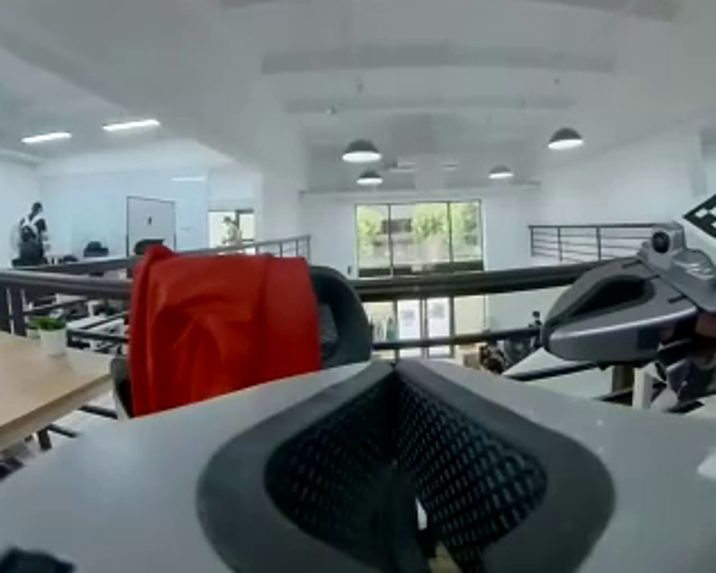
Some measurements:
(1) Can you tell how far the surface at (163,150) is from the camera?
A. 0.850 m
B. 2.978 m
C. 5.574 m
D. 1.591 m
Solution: C
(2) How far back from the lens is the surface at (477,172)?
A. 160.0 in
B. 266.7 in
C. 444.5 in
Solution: B
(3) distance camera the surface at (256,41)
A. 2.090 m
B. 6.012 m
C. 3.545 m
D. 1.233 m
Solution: C
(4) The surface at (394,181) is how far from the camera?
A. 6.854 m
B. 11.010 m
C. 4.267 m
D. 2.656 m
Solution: A
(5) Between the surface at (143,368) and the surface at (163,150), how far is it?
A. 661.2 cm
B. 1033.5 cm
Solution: A
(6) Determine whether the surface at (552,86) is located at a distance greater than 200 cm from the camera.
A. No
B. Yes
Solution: B
